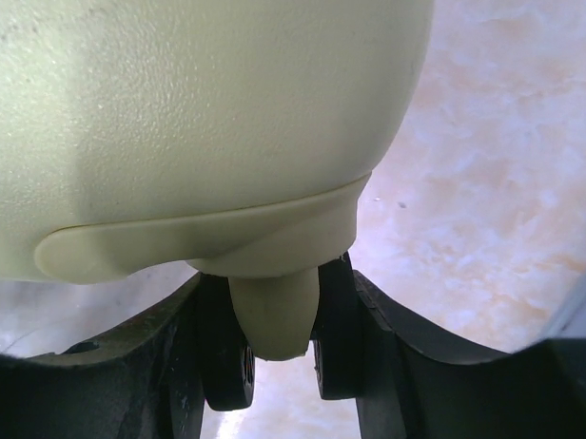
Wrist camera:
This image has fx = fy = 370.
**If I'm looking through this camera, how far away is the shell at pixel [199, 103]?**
approximately 56mm

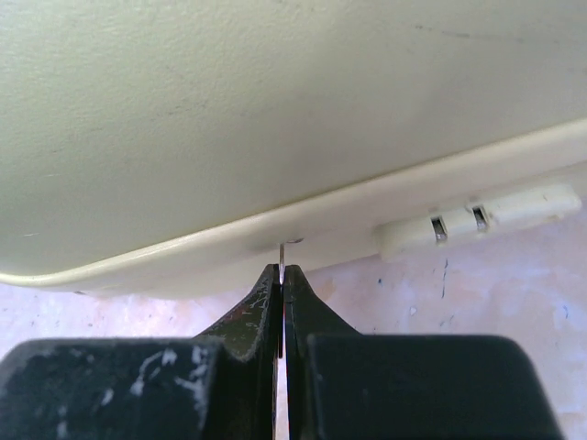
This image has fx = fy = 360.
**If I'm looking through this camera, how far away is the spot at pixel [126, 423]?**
approximately 29mm

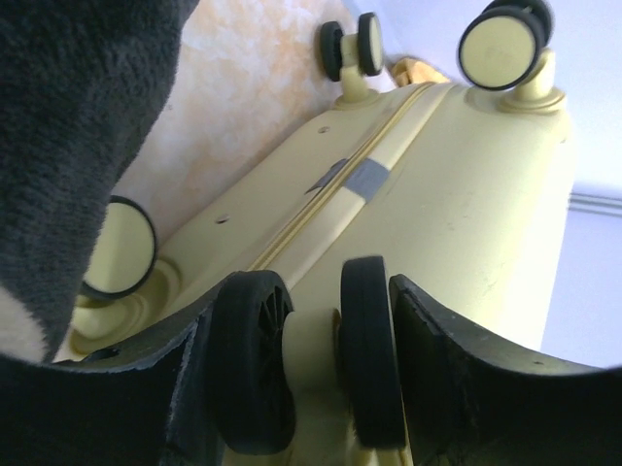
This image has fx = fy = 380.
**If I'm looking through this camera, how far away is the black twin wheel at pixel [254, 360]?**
approximately 92mm

